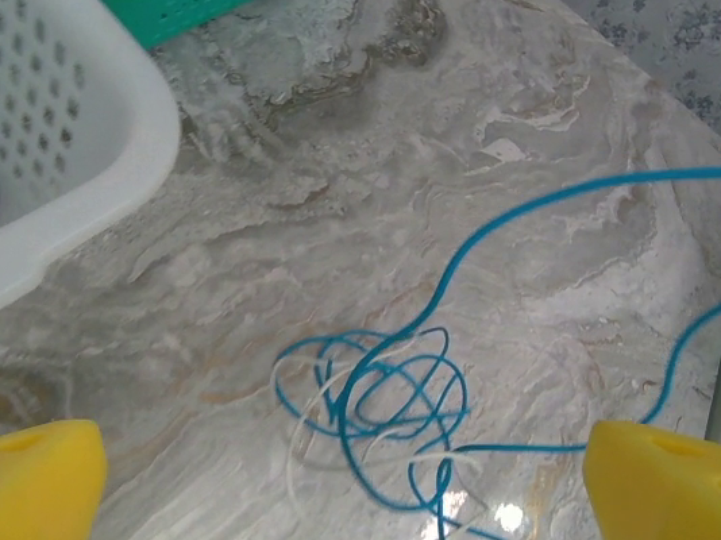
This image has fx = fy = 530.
**Would the gripper's fingertips pass the white basket at <10, 47> on a forward move of 7 centimeters? (Y/N)**
N

**Tell me: right or left, which direction moves the gripper toward the white basket at <10, 47>?**
Left

**robot gripper, avoid the white basket at <10, 47>: which vertical image direction?**
Down

